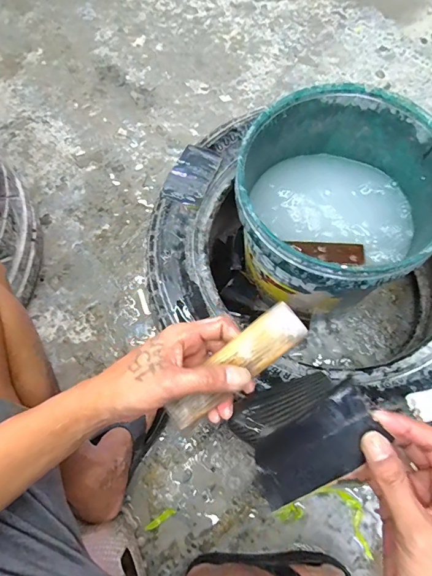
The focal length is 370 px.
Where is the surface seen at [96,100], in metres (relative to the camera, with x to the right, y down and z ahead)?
(-0.336, -0.527, 1.049)

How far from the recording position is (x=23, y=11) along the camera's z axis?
121.7 centimetres

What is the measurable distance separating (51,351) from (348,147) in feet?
2.297

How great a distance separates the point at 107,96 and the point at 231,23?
456mm

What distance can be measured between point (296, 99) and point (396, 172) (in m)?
0.218

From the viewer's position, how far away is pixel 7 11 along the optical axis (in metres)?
1.227

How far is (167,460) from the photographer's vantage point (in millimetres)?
680

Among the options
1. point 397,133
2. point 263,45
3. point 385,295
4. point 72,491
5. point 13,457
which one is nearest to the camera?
point 13,457

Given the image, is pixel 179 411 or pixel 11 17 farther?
pixel 11 17

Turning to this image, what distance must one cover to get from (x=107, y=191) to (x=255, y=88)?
499 millimetres

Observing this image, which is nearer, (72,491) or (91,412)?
(91,412)

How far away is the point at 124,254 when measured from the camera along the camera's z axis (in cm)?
84.7

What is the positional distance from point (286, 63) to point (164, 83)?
352mm

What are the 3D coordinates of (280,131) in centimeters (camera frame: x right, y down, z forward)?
(10.5, -25.3, 60.4)

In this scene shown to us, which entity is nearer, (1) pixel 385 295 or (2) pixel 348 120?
(2) pixel 348 120

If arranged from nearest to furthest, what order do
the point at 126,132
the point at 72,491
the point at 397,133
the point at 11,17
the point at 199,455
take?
the point at 72,491
the point at 397,133
the point at 199,455
the point at 126,132
the point at 11,17

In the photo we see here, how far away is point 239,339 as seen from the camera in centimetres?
32.4

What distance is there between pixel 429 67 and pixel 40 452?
129.3cm

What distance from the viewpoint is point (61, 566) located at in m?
0.372

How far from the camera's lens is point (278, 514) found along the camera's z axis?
2.098ft

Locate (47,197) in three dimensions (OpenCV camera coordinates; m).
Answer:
(-0.418, -0.225, 0.925)

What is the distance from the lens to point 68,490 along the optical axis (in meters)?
0.540

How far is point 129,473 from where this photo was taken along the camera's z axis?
0.634 m
